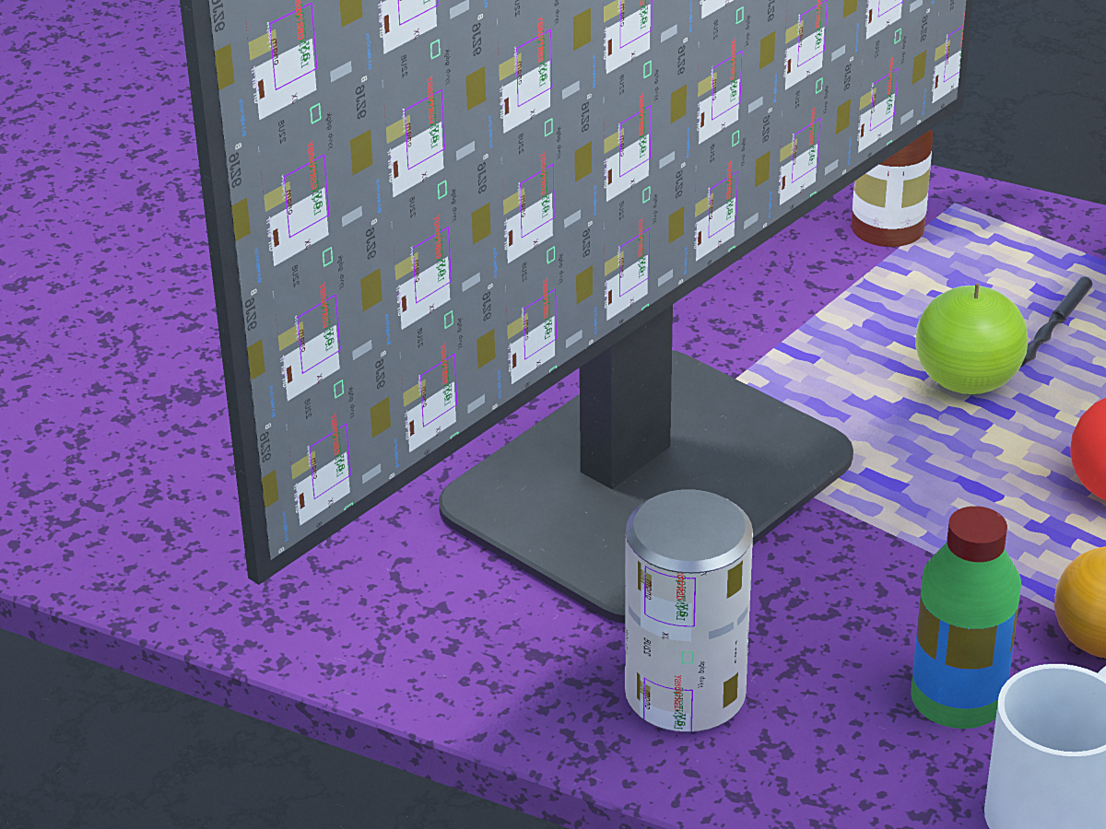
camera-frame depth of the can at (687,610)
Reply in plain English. Approximately 1.28 m.
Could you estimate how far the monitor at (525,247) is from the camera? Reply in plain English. Looks like 1.31 m.
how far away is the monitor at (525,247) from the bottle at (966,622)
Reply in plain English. About 0.30 m.
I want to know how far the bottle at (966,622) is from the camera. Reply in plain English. Somewhere near 1.30 m.
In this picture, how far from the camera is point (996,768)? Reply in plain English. 1.26 m or so.
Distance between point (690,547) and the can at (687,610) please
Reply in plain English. The distance is about 0.03 m.
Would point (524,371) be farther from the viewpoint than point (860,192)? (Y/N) N
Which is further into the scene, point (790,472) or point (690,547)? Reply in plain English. Probably point (790,472).
